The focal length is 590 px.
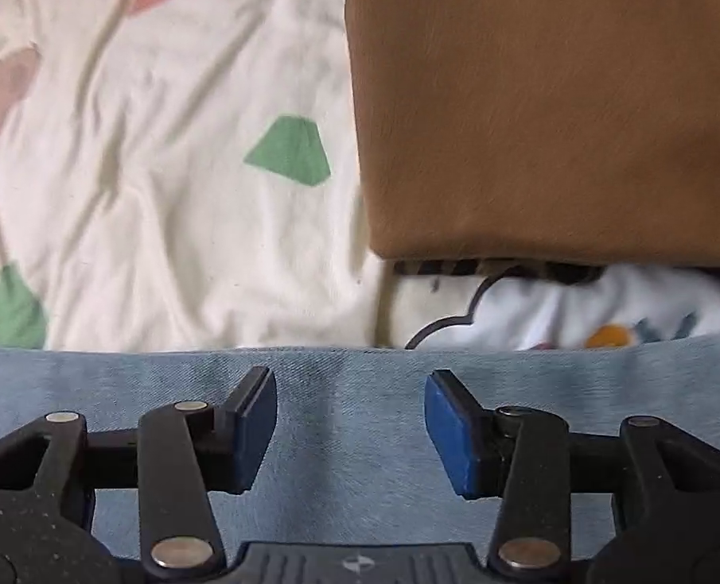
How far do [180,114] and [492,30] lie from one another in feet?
0.742

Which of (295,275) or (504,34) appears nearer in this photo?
(504,34)

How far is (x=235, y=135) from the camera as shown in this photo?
34.7 centimetres

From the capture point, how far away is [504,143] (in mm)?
228

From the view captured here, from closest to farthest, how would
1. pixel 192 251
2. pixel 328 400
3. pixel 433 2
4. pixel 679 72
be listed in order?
pixel 679 72
pixel 433 2
pixel 328 400
pixel 192 251

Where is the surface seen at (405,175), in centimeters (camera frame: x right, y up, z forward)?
(1.9, 4.8, 24.3)

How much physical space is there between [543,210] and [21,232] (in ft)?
1.131

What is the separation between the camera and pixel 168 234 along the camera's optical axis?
1.084ft

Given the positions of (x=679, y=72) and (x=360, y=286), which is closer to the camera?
(x=679, y=72)

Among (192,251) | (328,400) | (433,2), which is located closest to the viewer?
(433,2)

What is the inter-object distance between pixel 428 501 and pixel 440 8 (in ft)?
0.687

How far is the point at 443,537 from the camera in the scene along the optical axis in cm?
23.4

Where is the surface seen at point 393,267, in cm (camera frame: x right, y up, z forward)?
(1.6, 1.2, 28.3)

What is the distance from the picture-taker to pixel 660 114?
8.07 inches

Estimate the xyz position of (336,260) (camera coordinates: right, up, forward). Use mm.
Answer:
(-12, 16, 293)

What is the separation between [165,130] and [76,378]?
6.69 inches

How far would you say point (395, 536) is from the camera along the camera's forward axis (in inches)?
9.39

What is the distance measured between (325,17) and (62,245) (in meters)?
0.232

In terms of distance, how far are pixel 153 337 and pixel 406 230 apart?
6.05 inches

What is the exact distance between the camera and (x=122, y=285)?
1.079 feet

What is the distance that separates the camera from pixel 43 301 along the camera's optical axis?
13.55 inches

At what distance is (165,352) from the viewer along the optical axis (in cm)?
30.4

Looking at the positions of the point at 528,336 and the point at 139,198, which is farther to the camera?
the point at 139,198
